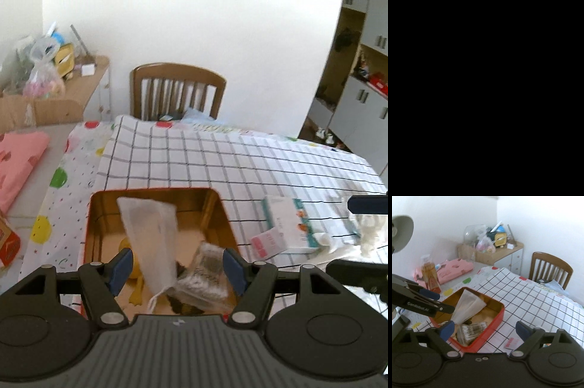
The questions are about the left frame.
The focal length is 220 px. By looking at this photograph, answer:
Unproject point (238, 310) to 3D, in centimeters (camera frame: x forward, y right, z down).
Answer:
(6.3, 1.4, 3.7)

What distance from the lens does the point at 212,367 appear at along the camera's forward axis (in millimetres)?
38

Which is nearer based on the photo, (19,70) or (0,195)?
(0,195)

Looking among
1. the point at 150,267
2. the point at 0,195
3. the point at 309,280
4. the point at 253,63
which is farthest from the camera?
the point at 253,63

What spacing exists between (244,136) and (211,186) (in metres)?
0.230

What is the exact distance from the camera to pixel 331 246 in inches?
13.81

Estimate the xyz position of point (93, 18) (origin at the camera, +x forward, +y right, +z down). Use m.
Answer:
(0.731, -0.456, -0.841)

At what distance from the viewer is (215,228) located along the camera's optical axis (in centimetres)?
32.9

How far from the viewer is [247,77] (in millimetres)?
1126

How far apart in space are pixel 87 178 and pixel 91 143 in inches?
4.40

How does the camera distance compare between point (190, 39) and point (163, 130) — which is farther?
point (190, 39)

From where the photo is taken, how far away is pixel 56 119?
1.620ft

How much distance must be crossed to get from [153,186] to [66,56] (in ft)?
2.329

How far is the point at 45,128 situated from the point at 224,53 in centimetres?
96.0

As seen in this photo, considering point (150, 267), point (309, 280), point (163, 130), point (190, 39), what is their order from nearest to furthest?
point (309, 280)
point (150, 267)
point (163, 130)
point (190, 39)

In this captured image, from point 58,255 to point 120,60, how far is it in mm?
1024

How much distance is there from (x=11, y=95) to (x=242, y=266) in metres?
0.664

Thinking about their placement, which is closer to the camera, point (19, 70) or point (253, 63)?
point (19, 70)

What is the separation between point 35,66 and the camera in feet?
1.392

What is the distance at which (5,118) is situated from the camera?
1.400 feet

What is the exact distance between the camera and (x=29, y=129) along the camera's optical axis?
0.456 m

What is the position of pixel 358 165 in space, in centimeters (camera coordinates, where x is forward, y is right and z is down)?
(63.4, 58.5, -10.3)

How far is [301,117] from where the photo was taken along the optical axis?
4.521 feet
